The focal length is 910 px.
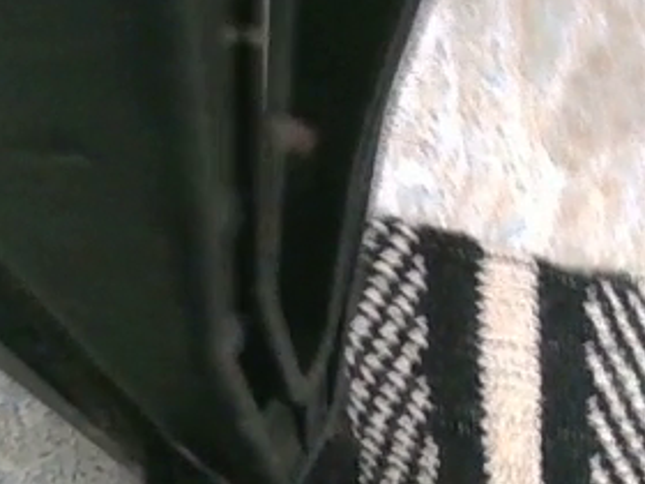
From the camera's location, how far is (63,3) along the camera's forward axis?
0.029m

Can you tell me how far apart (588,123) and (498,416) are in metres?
0.069

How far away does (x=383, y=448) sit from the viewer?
10.3 cm

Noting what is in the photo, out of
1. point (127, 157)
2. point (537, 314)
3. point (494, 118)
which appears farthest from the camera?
point (494, 118)

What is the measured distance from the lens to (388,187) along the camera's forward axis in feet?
0.446

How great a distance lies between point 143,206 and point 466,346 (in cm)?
8.4

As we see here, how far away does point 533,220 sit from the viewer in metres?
0.146

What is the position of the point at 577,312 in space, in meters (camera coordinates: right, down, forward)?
(0.036, 0.010, 0.127)

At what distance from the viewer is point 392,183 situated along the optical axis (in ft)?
0.448

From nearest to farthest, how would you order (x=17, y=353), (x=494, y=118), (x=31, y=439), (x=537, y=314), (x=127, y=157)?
1. (x=127, y=157)
2. (x=17, y=353)
3. (x=31, y=439)
4. (x=537, y=314)
5. (x=494, y=118)

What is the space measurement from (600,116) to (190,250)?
136 mm

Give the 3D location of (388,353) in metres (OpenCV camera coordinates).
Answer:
(0.008, 0.014, 0.111)

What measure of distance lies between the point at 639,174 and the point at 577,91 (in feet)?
0.061

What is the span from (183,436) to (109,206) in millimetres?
29

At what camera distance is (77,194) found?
39 mm

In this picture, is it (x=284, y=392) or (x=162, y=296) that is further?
(x=284, y=392)

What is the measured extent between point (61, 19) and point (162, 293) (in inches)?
0.74

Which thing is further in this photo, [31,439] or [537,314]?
[537,314]

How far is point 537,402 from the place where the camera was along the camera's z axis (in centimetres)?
11.7

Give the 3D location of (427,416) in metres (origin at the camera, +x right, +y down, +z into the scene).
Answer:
(0.013, 0.021, 0.109)

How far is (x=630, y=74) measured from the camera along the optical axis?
0.563 ft

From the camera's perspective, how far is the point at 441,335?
0.116 meters
